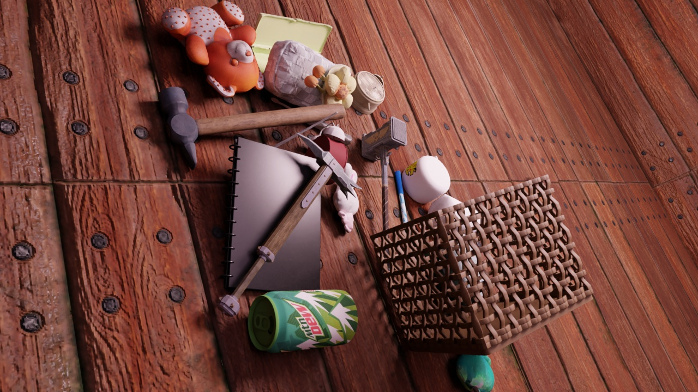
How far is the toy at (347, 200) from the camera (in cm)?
92.0
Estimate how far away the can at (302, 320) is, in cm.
72.1
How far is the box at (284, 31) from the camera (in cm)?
101.3
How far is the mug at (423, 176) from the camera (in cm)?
111.0
